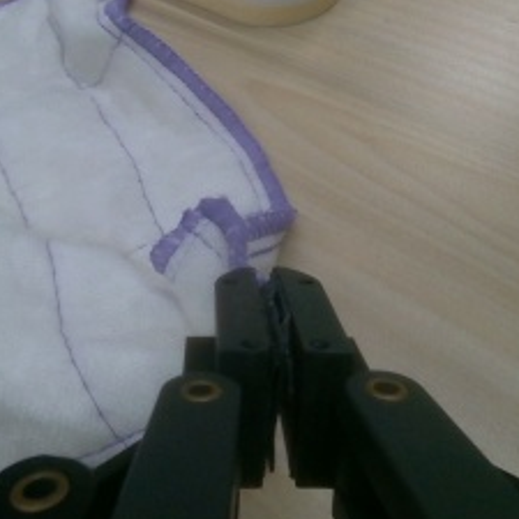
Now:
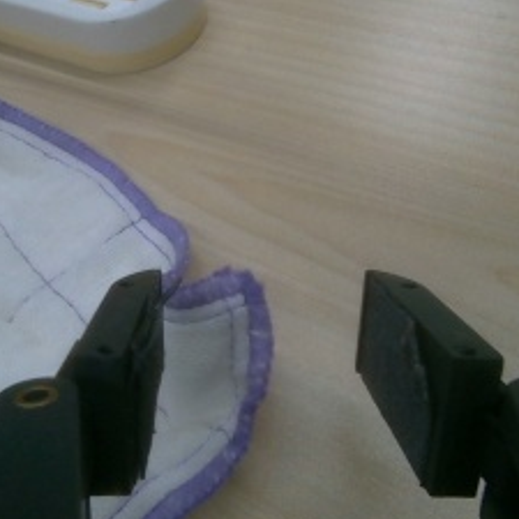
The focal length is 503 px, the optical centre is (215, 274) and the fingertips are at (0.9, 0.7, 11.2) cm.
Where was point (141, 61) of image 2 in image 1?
[281, 16]
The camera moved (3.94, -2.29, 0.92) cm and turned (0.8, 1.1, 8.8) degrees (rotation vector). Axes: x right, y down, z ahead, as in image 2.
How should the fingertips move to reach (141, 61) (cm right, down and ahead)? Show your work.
Same point in image 1: (281, 16)
Lens distortion: small
Without the rotation = (281, 16) rotated by (-0.8, -1.1, -8.8) degrees = (231, 19)
Parallax in x = 231 - 141 = 90 px
Pixels from centre = 231 - 215 = 16 px
Depth = (focal length * move right - pixels from centre * move ahead) / parallax = (503 * 3.94 - 16 * 0.92) / 90 = (1981.82 - 14.72) / 90 = 1967.1 / 90 = 21.9 cm
Right of the camera = (x - centre x) * depth / focal length = (141 - 215) * 21.9 / 503 = -3.2 cm
Down from the camera = (y - centre y) * depth / focal length = (61 - 274) * 21.9 / 503 = -9.3 cm
Offset = (right, down, depth) - fingertips = (-3.2, -9.3, 21.9) - (0.9, 0.7, 11.2) = (-4.1, -10.0, 10.7) cm
Between the fingers? no
